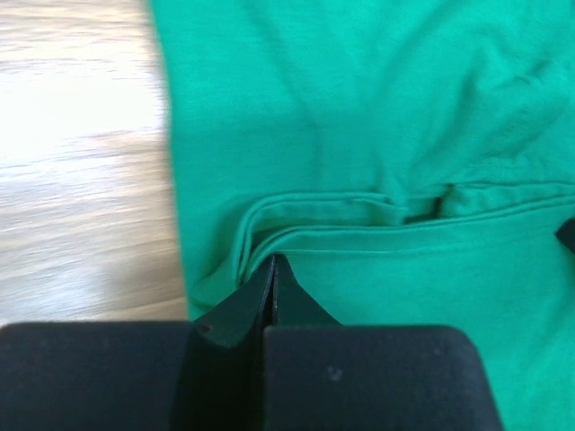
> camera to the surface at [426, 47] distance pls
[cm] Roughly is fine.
16
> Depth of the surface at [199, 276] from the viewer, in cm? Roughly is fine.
14
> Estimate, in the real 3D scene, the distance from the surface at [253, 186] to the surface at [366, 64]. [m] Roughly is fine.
0.07
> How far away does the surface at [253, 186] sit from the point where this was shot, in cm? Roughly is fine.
14
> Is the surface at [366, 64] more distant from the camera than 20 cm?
nope
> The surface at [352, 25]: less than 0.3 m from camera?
yep
